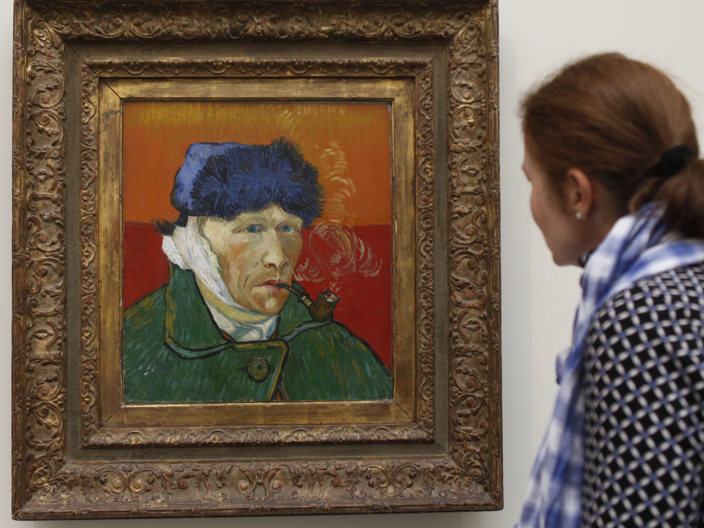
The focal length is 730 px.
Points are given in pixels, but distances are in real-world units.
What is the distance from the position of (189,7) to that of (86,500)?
1059 millimetres

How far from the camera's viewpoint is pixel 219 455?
157cm

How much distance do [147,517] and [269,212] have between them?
27.3 inches

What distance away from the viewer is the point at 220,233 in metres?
1.58

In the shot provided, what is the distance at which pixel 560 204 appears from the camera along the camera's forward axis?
3.16 feet

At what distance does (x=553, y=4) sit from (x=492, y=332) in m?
0.76

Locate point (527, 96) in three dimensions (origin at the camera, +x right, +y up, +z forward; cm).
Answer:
(24, 23, 101)

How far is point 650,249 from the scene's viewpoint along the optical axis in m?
0.87

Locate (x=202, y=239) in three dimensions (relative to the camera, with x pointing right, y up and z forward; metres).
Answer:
(-0.33, 0.05, 1.58)

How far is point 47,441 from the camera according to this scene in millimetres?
1530

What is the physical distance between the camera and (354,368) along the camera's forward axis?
1.60m

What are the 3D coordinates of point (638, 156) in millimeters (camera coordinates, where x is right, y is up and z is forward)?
(345, 129, 884)

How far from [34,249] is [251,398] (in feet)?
1.82

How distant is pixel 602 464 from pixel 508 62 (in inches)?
42.7

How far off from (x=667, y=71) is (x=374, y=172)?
2.34ft

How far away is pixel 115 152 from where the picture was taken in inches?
61.4

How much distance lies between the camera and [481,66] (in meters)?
1.57

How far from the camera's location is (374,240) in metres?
1.60
